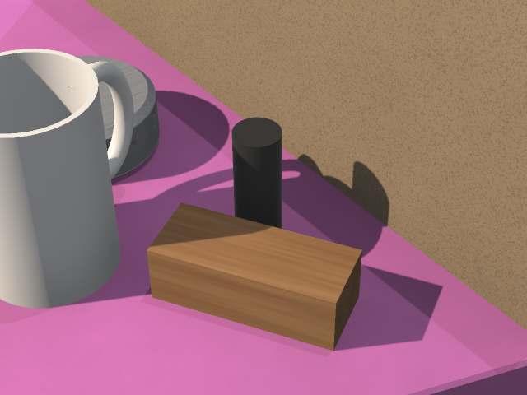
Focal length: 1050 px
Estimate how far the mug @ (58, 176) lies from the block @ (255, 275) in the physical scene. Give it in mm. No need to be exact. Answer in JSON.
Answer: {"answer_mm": 99}
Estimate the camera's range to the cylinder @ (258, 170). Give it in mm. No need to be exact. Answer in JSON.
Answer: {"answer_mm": 506}
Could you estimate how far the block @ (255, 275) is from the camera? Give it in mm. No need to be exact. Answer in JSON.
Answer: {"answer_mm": 475}
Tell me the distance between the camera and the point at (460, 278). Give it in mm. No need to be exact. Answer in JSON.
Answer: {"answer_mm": 515}
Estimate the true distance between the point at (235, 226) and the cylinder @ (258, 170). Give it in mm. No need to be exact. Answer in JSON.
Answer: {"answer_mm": 30}
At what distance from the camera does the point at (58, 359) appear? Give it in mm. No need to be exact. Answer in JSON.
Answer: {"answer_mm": 479}
